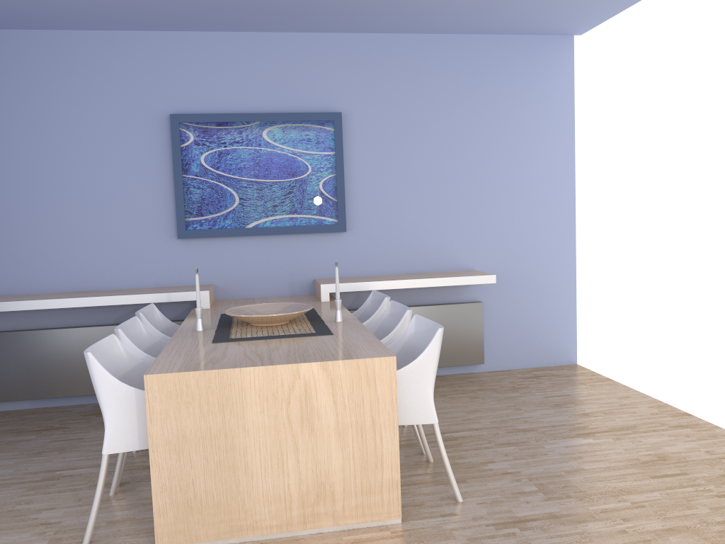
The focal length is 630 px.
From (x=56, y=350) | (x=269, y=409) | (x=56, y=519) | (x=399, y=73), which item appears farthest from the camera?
(x=399, y=73)

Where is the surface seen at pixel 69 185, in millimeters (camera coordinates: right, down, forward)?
(-2108, -619, 4521)

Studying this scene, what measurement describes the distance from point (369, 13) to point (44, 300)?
115 inches

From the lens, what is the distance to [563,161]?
16.8ft

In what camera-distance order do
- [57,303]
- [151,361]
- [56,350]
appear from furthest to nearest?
[56,350]
[57,303]
[151,361]

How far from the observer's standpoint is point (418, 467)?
3236 mm

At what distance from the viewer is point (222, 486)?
252cm

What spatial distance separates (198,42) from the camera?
181 inches

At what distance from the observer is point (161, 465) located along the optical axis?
2.47 m

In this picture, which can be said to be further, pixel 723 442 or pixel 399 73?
pixel 399 73

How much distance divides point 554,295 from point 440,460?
236 centimetres

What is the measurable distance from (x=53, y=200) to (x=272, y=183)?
1.56m

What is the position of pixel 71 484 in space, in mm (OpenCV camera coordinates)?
(-1481, 1081, 3191)

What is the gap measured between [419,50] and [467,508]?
11.4ft

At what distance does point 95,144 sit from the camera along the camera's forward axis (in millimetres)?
4529

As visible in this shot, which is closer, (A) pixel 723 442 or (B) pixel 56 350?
(A) pixel 723 442

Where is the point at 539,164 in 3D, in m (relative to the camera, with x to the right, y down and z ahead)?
(1.44, -0.87, 5.10)

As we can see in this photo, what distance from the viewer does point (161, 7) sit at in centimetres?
405

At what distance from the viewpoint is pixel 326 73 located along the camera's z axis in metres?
4.76

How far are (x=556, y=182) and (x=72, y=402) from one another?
4130 mm

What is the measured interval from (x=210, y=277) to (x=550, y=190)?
280cm

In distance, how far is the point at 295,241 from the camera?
4.82 metres

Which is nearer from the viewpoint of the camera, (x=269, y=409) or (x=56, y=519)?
(x=269, y=409)
